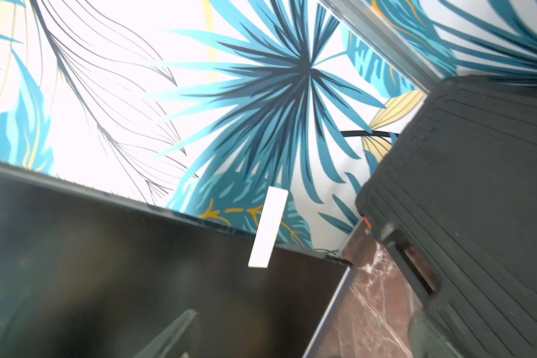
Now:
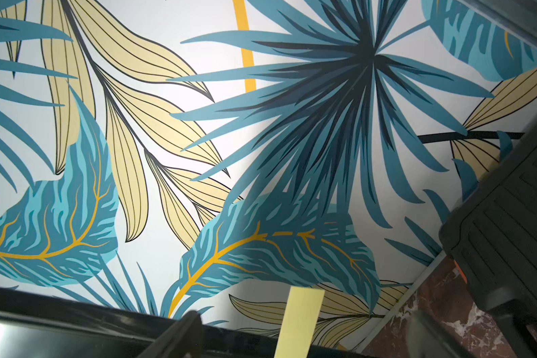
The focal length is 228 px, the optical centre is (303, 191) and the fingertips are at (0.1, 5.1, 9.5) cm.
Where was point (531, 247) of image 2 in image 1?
[402, 196]
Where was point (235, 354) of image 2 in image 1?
[232, 237]
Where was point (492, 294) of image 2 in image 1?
[384, 228]
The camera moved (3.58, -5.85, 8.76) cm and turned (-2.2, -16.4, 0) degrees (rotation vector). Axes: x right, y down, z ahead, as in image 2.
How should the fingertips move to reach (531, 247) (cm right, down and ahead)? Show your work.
Match in image 1: (402, 196)
Lens distortion: small
With the camera's turn undone = (402, 196) rotated by (2.2, 16.4, 0) degrees = (493, 187)
Disparity in y = 187 - 247 = -60 px
Pixels from centre = 187 - 191 = -4 px
Depth = (focal length · move down - pixels from centre · move ahead) / disparity = (228 · (-5.85) - (-4) · 8.76) / (-60) = (-1333.8 - (-35.04)) / (-60) = -1298.76 / (-60) = 21.6 cm
Right of the camera ≈ 21.7 cm
Down from the camera ≈ 5.0 cm
From the fingertips = (right, down, depth) - fingertips = (21.7, 5.0, 21.6) - (0.1, 5.1, 9.5) = (21.6, -0.1, 12.1) cm
Would closing now pinch that exact spot? no
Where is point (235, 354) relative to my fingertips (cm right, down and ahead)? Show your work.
Match in image 1: (232, 237)
Lens distortion: small
With the camera's turn undone = (232, 237) rotated by (2.2, 16.4, 0) degrees = (300, 226)
Disparity in y = 226 - 354 = -128 px
Pixels from centre = 226 - 191 = 35 px
Depth = (focal length · move down - pixels from centre · move ahead) / disparity = (228 · (-5.85) - 35 · 8.76) / (-128) = (-1333.8 - 306.6) / (-128) = -1640.4 / (-128) = 12.8 cm
Right of the camera ≈ -3.8 cm
Down from the camera ≈ 8.5 cm
From the fingertips = (right, down, depth) - fingertips = (-3.8, 8.5, 12.8) - (0.1, 5.1, 9.5) = (-3.9, 3.4, 3.3) cm
Would closing now pinch that exact spot? no
